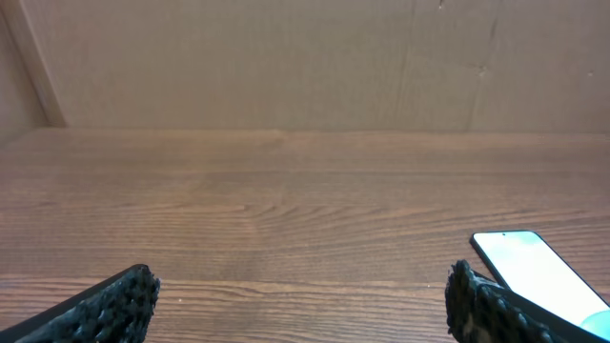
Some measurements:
Prompt: How far is the fingertip position from the phone?
Response: 31.0 cm

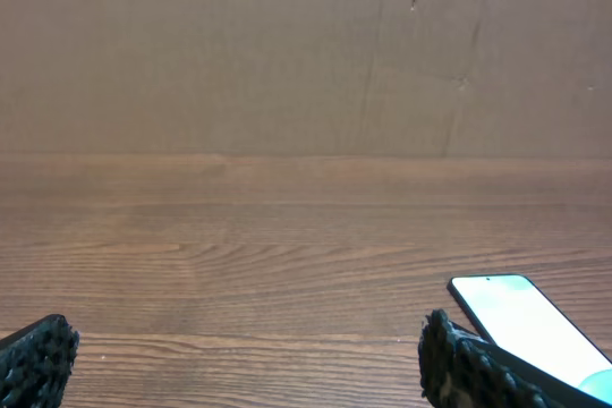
Prompt: How far is the fingertip position from the phone?
Response: 31.0 cm

